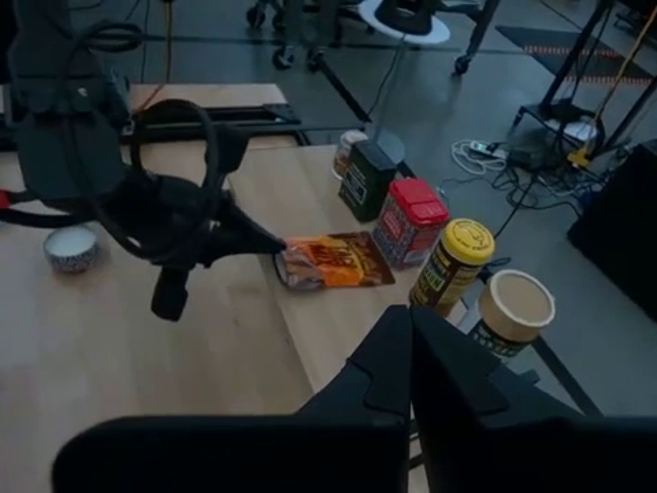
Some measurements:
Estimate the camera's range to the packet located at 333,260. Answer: 48.1 cm
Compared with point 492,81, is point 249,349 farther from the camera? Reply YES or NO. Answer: NO
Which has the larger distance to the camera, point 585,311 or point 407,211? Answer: point 585,311
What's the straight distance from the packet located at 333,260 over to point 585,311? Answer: 169.6 cm
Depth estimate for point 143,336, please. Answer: 54.9 cm
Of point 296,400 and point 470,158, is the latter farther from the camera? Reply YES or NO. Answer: YES
